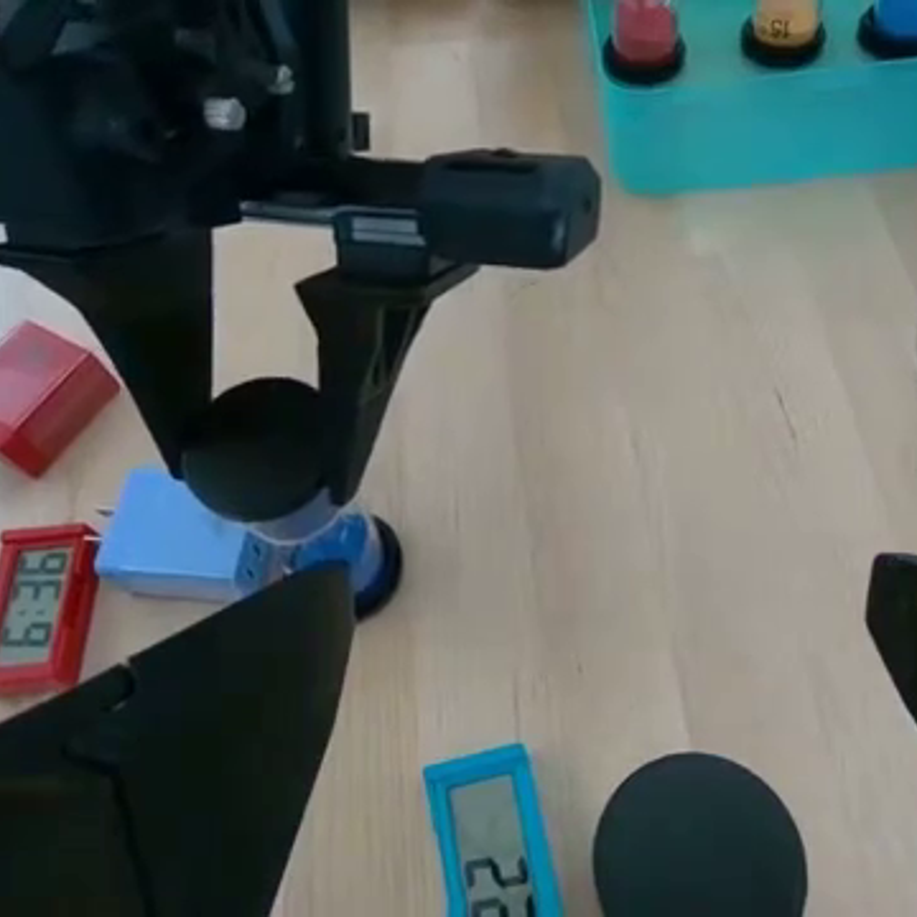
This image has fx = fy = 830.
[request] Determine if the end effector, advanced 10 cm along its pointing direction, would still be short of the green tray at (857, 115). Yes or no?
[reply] Yes
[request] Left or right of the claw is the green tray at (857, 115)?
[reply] Right
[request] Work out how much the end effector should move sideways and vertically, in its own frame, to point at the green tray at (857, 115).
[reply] Right: 13.4 cm / up: 6.8 cm
